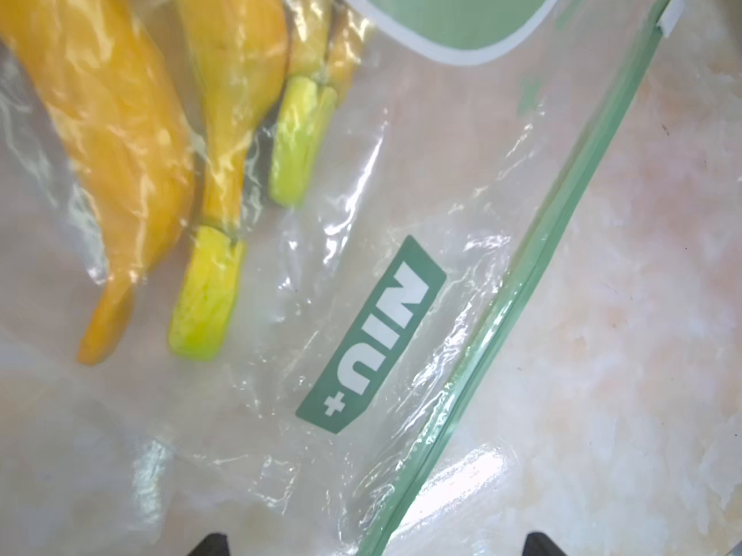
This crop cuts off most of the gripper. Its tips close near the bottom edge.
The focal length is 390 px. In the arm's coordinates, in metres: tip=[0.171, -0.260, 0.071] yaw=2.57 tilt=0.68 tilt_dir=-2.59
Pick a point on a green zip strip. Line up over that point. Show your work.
Green zip strip: at (446, 417)
Going straight down, the gripper lands at: (333, 492)
Offset right in the picture ~ 0.049 m
Offset up in the picture ~ 0.026 m
Picture right, in the arm's axes = (cos(yaw), sin(yaw)) = (cos(2.57), sin(2.57)) = (-0.841, 0.541)
Picture up, in the arm's axes = (-sin(yaw), cos(yaw)) = (-0.541, -0.841)
Move = offset right * picture right + offset up * picture up = 0.049 * (-0.841, 0.541) + 0.026 * (-0.541, -0.841) = (-0.055, 0.005) m
New position = tip + move = (0.171, -0.260) + (-0.055, 0.005) = (0.116, -0.255) m
Length of the move = sqrt((-0.055)**2 + 0.005**2) = 0.055 m
Lined up already (within 0.02 m)? 0.055 >= 0.02, so no
